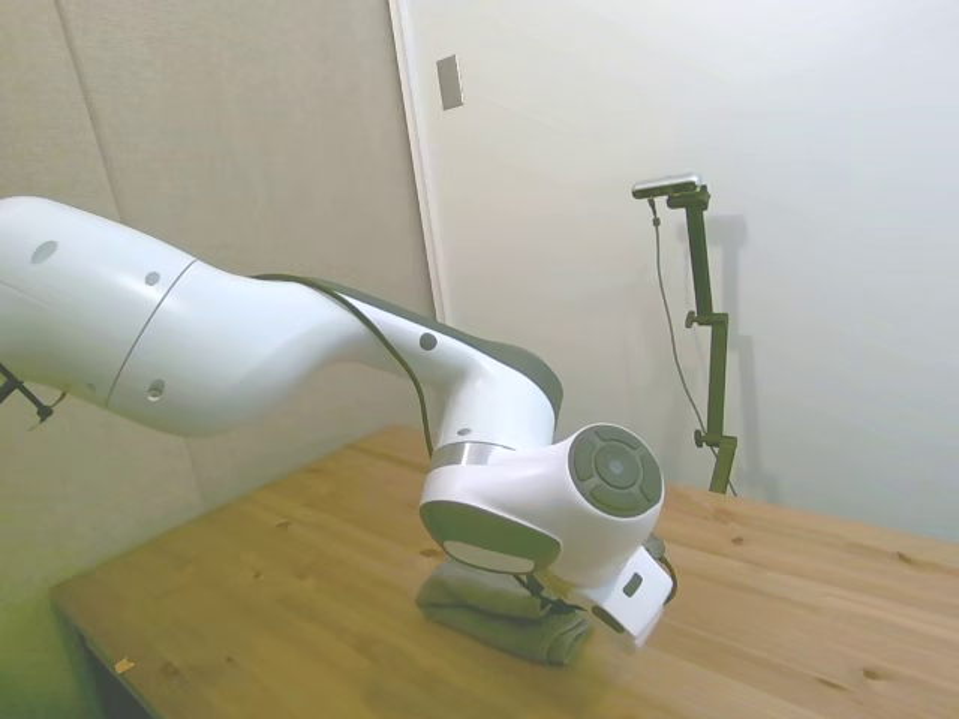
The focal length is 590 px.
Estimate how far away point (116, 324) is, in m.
0.321
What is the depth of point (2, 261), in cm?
30.7
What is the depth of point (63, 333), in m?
0.316
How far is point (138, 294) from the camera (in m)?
0.328
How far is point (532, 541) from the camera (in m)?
0.413
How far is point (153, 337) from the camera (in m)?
0.325
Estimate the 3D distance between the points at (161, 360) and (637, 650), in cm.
45.7
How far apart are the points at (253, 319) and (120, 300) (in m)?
0.070
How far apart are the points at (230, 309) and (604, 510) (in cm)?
26.7
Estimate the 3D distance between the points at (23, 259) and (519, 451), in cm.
31.7
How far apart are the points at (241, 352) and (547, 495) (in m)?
0.218
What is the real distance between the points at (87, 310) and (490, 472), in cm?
26.6
